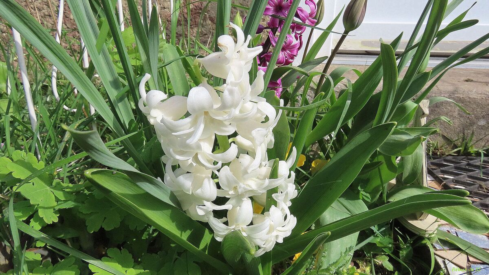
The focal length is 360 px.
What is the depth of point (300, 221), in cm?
32.2
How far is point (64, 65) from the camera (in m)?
0.258
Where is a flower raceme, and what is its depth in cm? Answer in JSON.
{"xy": [234, 164], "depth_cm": 25.1}
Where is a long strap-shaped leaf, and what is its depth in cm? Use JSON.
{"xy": [368, 220], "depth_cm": 26.6}
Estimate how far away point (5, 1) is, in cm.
22.0
